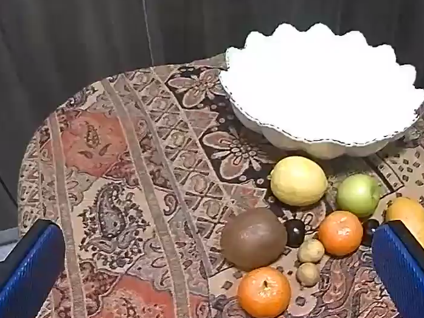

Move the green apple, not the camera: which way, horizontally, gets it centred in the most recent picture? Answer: left
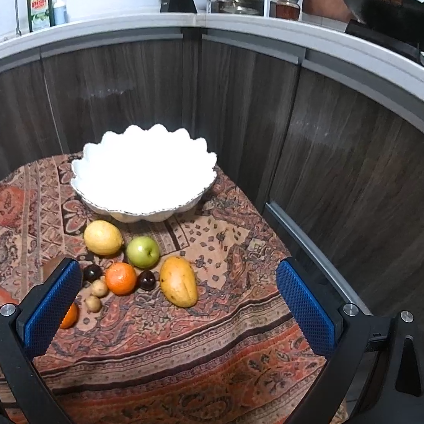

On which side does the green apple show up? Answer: left
